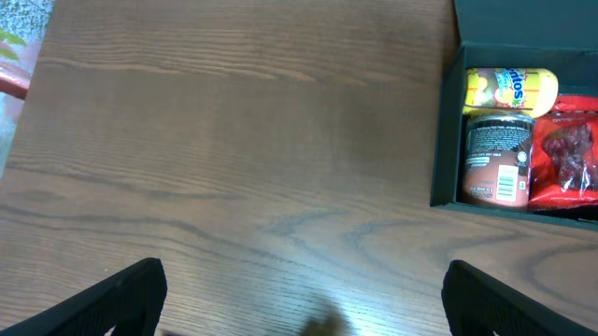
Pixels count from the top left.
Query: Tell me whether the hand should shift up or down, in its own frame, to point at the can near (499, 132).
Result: Move the gripper down.
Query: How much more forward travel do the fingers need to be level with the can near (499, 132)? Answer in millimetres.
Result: Roughly 237 mm ahead of the tips.
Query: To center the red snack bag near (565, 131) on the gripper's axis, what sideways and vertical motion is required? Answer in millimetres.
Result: Go 297 mm right and 39 mm down.
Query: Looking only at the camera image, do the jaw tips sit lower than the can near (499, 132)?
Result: Yes.
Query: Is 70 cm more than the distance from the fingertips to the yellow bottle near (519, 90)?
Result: yes
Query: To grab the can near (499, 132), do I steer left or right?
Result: Right, I think.
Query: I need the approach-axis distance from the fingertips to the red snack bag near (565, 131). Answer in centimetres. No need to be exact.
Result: About 25 cm along the axis.
